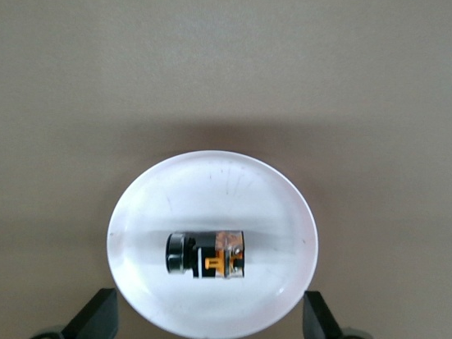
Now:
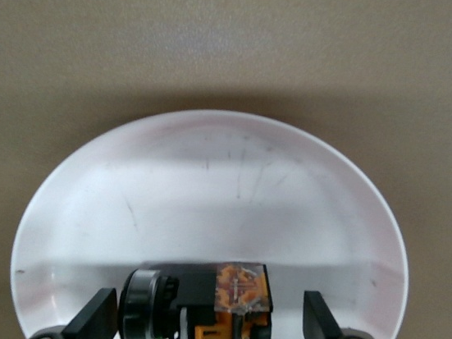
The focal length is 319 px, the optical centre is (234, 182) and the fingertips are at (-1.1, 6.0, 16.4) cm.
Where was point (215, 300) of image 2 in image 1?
[215, 245]
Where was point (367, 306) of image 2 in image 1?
[300, 254]
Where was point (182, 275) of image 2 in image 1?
[197, 235]
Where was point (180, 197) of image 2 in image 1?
[196, 193]
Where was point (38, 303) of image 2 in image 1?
[118, 252]
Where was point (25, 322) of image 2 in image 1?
[111, 263]
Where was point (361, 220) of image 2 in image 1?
[293, 205]
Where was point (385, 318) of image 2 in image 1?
[308, 260]
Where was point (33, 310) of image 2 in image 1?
[115, 256]
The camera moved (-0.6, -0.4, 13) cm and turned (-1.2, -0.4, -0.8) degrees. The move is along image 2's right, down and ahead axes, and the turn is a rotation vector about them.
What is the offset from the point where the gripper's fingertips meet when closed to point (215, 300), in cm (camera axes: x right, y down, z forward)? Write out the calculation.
Match in image 1: (215, 245)
Lens distortion: small
Without the rotation = (215, 245) rotated by (1.2, 0.4, 0.8) degrees = (216, 238)
Shift in y = 238 - 300 = -62 px
Pixels from centre = 238 - 182 = 56 px
Depth = (focal length * move down - pixels from centre * move ahead) / shift = (319 * (-0.4) - 56 * 13) / (-62) = (-127.6 - 728) / (-62) = -855.6 / (-62) = 13.8 cm
Right of the camera = (x - centre x) * depth / focal length = (215 - 234) * 13.8 / 319 = -0.8 cm
Down from the camera = (y - centre y) * depth / focal length = (300 - 182) * 13.8 / 319 = 5.1 cm
From the fingertips = (right, down, depth) - fingertips = (-0.8, 5.1, 13.8) - (-1.1, 6.0, 16.4) = (0.3, -0.9, -2.6) cm
Between the fingers? maybe
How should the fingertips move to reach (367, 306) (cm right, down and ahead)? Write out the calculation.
Match in image 1: (300, 254)
Lens distortion: small
Without the rotation = (300, 254) rotated by (1.2, 0.4, 0.8) degrees = (301, 248)
Shift in x = 301 - 367 = -66 px
Pixels from centre = 301 - 234 = 67 px
Depth = (focal length * move right - pixels from centre * move ahead) / shift = (319 * (-0.6) - 67 * 13) / (-66) = (-191.4 - 871) / (-66) = -1062.4 / (-66) = 16.1 cm
Right of the camera = (x - centre x) * depth / focal length = (367 - 234) * 16.1 / 319 = 6.7 cm
Down from the camera = (y - centre y) * depth / focal length = (306 - 182) * 16.1 / 319 = 6.3 cm
From the fingertips = (right, down, depth) - fingertips = (6.7, 6.3, 16.1) - (-1.1, 6.0, 16.4) = (7.8, 0.3, -0.3) cm
Between the fingers? no
